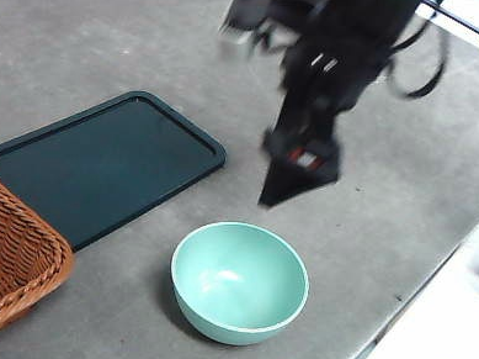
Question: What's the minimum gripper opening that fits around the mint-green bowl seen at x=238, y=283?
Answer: Looks like 12.2cm.

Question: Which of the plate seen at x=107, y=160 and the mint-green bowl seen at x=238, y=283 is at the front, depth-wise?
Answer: the mint-green bowl

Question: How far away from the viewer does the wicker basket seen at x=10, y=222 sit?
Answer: Somewhere near 47.3cm.

